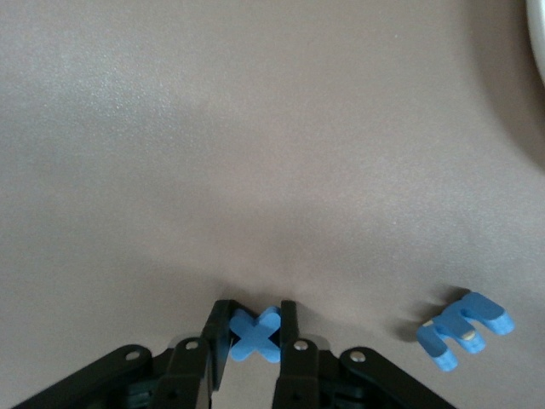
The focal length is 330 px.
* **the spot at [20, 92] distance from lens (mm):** 147
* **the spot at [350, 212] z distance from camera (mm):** 152
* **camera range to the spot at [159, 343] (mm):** 158
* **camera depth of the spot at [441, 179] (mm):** 150
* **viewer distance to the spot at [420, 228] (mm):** 152
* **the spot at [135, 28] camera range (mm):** 144
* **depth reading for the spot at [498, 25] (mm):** 143
